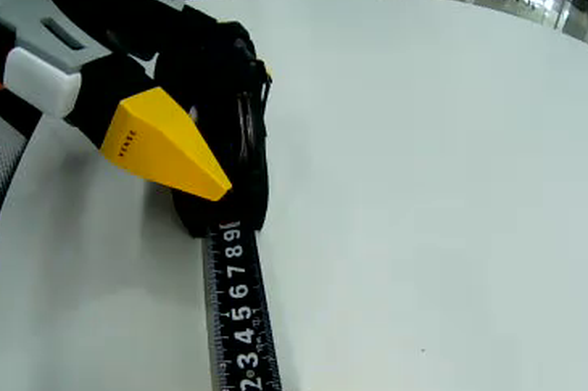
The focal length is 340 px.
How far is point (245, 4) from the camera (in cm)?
36.1
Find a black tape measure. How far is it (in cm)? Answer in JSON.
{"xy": [245, 370], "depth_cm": 11.5}
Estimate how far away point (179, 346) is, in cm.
14.3
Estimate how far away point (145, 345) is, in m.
0.144
